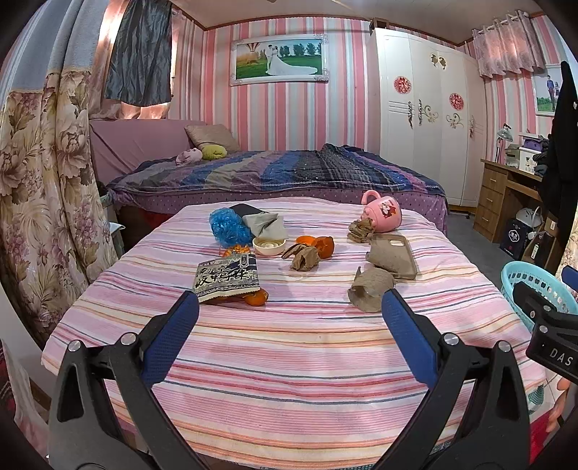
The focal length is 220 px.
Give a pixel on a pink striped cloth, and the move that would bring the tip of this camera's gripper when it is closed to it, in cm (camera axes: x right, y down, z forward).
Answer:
(289, 347), offset (0.1, 8.8, 8.1)

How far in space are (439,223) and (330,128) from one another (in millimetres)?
2178

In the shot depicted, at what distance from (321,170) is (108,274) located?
1031mm

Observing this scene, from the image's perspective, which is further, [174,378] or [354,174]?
[354,174]

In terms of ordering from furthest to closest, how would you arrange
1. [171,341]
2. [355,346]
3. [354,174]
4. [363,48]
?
1. [363,48]
2. [354,174]
3. [355,346]
4. [171,341]

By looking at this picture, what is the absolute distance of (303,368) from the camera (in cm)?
18.6

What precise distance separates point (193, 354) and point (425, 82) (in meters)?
2.900

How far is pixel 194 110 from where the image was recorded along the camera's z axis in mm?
2560

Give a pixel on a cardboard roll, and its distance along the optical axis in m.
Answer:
[370, 291], 0.250 m

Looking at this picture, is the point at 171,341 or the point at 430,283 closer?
the point at 171,341

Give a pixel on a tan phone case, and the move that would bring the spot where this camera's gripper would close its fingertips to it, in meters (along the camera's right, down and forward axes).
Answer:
(397,253), offset (0.204, 0.009, 0.252)

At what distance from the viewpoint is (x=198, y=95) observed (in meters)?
2.580

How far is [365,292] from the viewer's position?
10.10 inches

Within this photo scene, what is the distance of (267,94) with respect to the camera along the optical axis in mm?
2585

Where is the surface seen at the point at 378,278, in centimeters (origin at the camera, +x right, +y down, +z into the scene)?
(11.5, 6.2, 26.4)

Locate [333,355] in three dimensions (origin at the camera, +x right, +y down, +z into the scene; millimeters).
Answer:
(45, 128, 200)

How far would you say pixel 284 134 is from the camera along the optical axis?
278.3 centimetres

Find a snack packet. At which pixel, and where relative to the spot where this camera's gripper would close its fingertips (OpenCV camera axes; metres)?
(228, 277), offset (-0.077, 0.025, 0.145)

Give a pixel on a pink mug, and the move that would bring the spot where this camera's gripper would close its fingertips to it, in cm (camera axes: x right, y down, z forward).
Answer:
(385,213), offset (20.4, -6.9, 31.1)

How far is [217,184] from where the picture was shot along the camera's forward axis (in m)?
1.089

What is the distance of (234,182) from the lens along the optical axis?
1084 mm

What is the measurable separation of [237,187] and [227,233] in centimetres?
70.5

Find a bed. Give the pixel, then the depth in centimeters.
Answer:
(275,174), 111.1 centimeters
